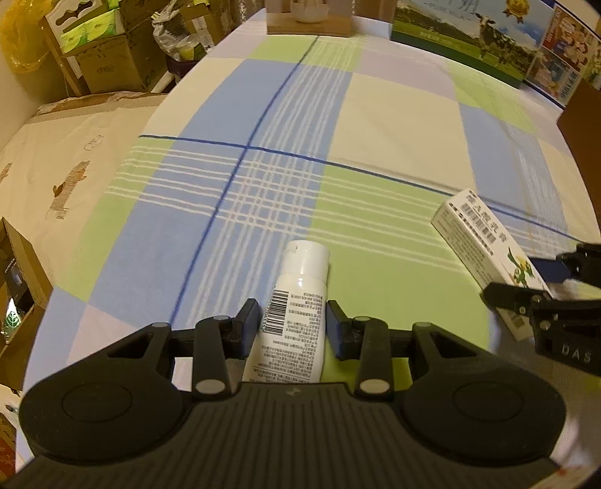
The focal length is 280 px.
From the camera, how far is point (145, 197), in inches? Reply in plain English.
From the viewpoint of this photo, point (145, 197) is 8.4 in away.

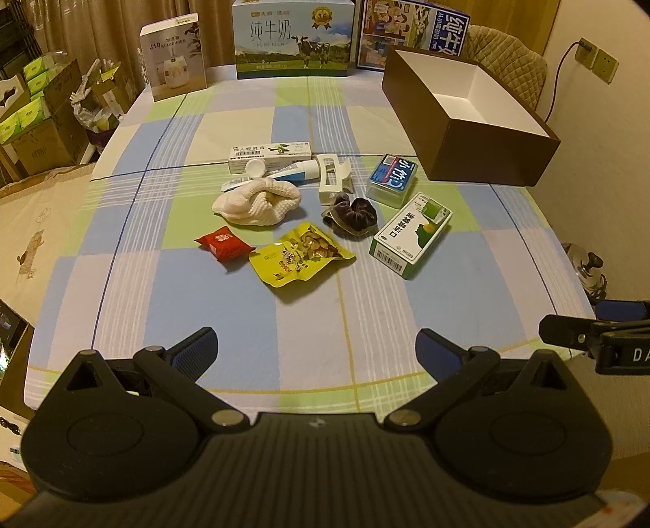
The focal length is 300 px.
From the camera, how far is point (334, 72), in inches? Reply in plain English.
From the viewpoint of this photo, point (334, 72) is 25.4 in away.

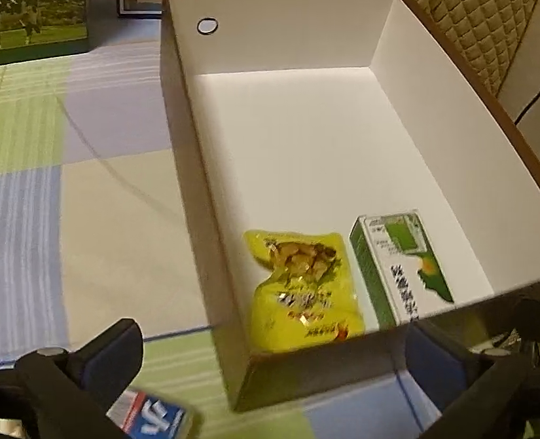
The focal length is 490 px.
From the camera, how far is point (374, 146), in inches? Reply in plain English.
From the viewpoint of this photo, point (374, 146) is 18.7 in away.

